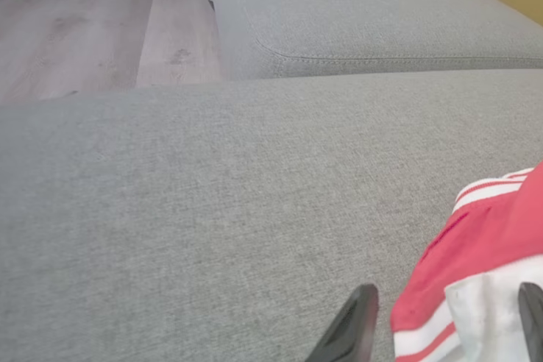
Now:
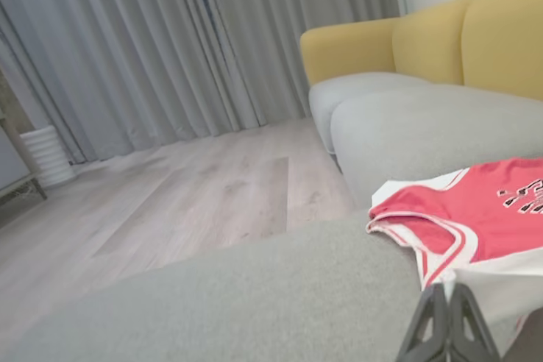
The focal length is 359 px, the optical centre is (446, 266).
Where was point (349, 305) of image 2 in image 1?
[61, 267]
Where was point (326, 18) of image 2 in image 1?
out of view
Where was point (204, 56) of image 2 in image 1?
out of view
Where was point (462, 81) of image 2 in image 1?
out of view
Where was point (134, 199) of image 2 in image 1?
out of view
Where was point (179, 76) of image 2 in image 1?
out of view
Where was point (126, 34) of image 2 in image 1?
out of view
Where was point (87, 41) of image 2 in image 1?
out of view
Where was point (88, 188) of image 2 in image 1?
out of view
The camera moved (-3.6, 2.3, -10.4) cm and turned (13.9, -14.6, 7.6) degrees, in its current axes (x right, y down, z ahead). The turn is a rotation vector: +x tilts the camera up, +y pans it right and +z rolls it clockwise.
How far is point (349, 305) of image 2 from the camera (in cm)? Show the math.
Same point in image 1: (61, 267)
Lens distortion: too large to triangulate
Depth: about 25.8 cm
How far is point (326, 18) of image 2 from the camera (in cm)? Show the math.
Same point in image 1: out of view, so can't triangulate
Depth: about 297.1 cm
